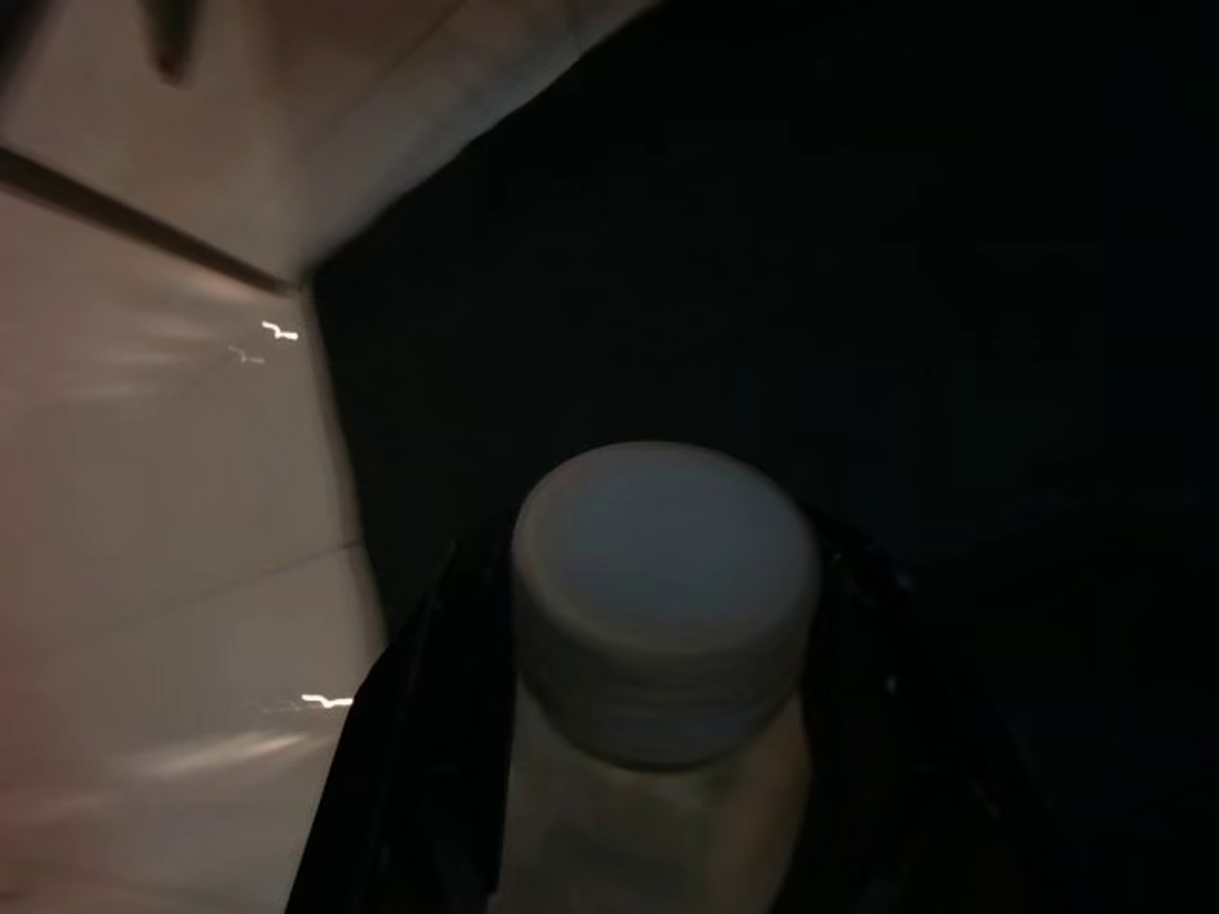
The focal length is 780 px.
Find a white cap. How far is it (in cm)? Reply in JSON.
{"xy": [667, 566], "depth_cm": 7.7}
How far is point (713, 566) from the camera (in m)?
0.08
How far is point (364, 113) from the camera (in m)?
0.91
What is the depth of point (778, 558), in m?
0.08
